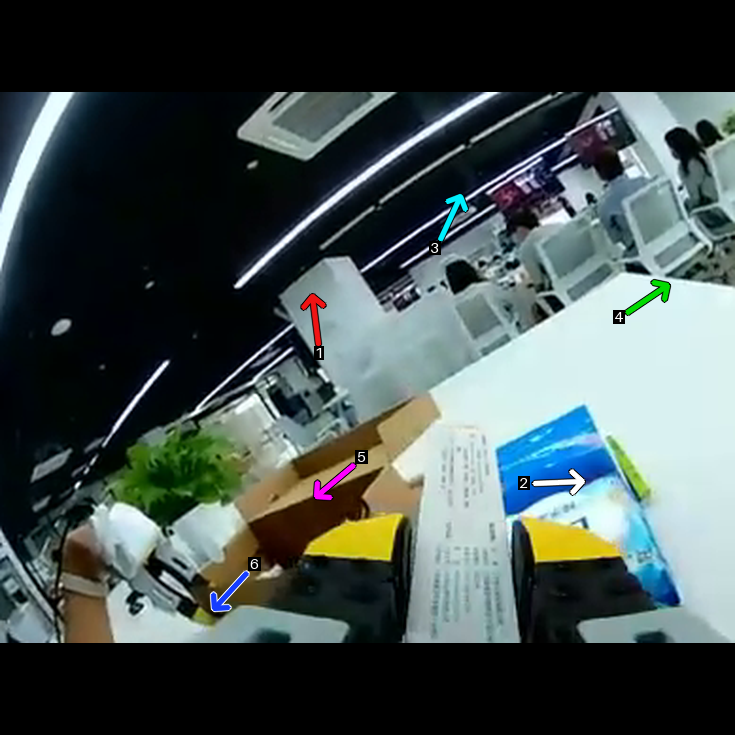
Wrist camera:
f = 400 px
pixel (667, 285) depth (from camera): 0.559 m.
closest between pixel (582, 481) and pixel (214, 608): Pixel (582, 481).
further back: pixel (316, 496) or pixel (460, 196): Pixel (460, 196).
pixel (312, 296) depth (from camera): 4.845 m.
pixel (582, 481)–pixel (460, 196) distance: 4.816 m.
